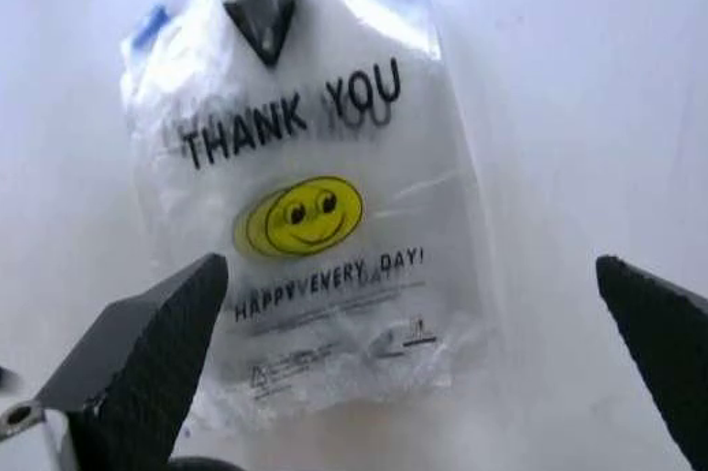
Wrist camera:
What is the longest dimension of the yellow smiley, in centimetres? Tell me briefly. The length of the yellow smiley is about 14.1 centimetres.
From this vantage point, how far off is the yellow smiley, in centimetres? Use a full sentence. By my estimate, the yellow smiley is 48.4 centimetres from the camera.
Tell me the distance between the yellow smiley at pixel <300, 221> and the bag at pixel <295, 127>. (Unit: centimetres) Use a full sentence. distance from the yellow smiley at pixel <300, 221> to the bag at pixel <295, 127> is roughly 7.5 centimetres
